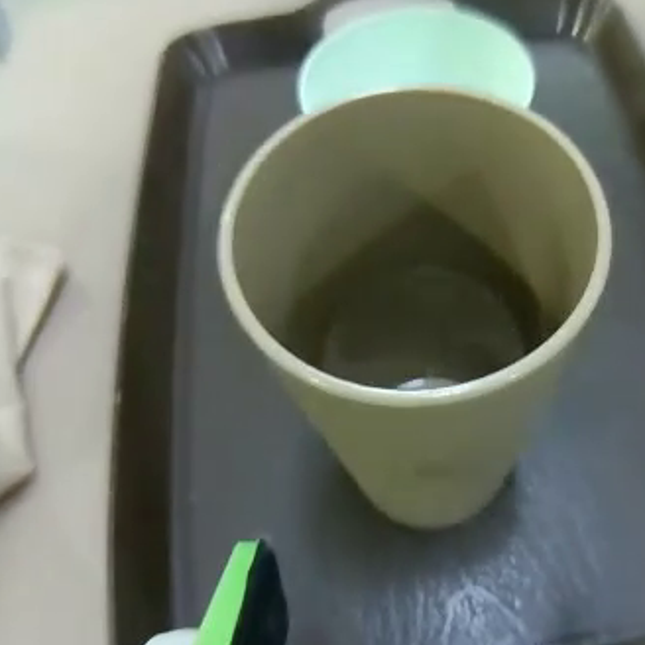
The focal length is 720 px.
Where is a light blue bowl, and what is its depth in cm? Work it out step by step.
Pixel: (417, 46)
Edges: (304, 60), (527, 54)
Span in pixels = √((527 - 304)² + (60 - 54)²) = 223 px
Physical span ≈ 11.2 cm
Distance = focal length · physical span / span in pixels = 720 · 11.2 / 223 = 36.2 cm
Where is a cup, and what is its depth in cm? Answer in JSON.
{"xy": [417, 234], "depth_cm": 22.4}
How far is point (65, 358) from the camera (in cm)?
32.8
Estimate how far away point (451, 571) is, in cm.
27.1
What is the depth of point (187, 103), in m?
0.41
